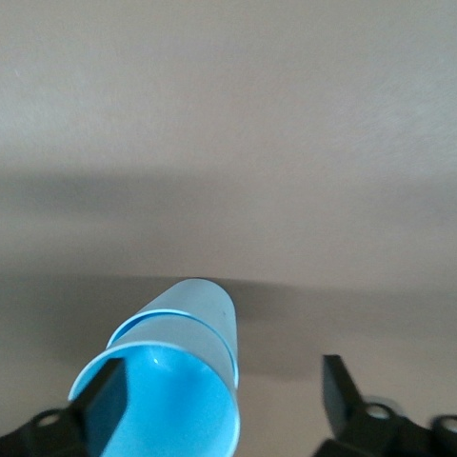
offset from gripper axis to the cup at x=187, y=333: Left: 1.8 centimetres, up: 1.1 centimetres.
the cup at x=187, y=333 forward distance from tips along the tool axis: 0.7 centimetres.
